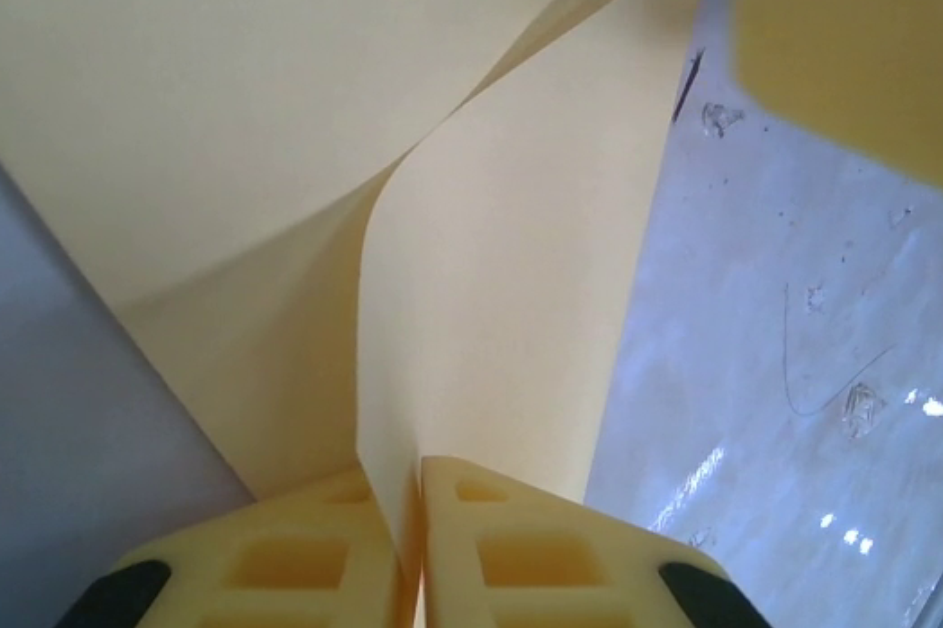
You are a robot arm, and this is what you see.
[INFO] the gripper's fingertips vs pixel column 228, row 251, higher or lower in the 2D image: lower
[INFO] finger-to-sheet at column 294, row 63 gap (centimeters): 5.7
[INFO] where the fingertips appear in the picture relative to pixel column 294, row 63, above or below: below
